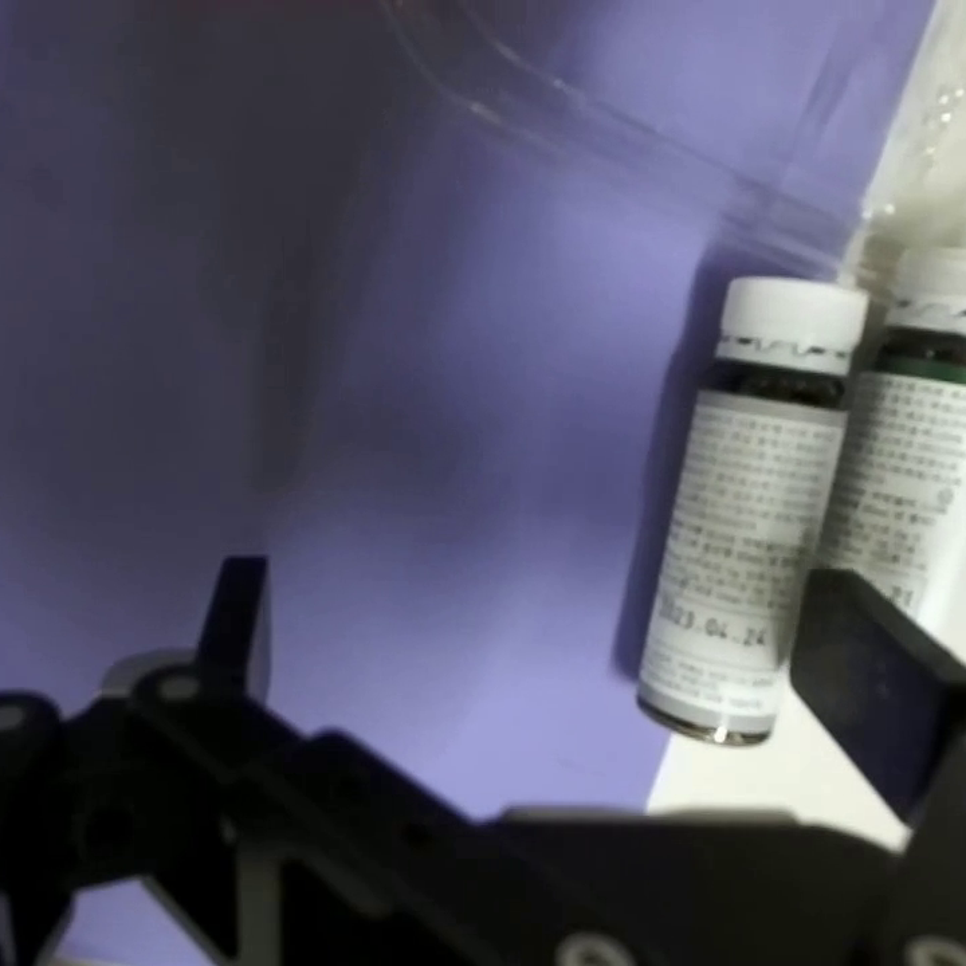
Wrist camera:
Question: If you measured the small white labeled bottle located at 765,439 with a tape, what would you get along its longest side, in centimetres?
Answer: 8.0 centimeters.

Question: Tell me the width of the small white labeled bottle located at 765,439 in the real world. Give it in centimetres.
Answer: 2.4 centimeters.

